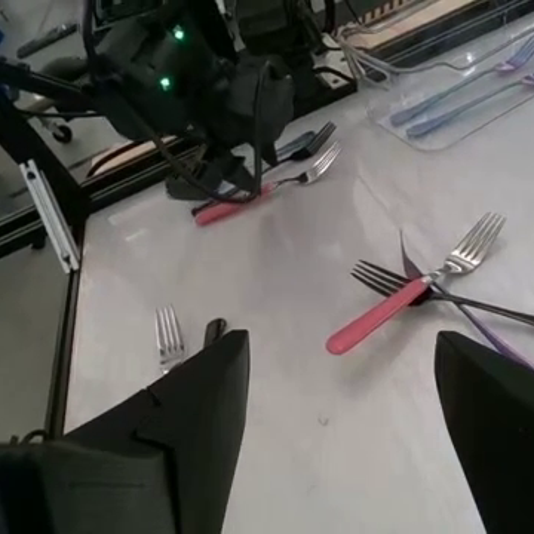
lateral gap to the silver fork at pixel (469, 252) - Right 5.5 inches
tool tip to the handle at pixel (344, 340) - 10.2 inches
end effector to the silver fork at pixel (469, 252) axial - 12.1 inches
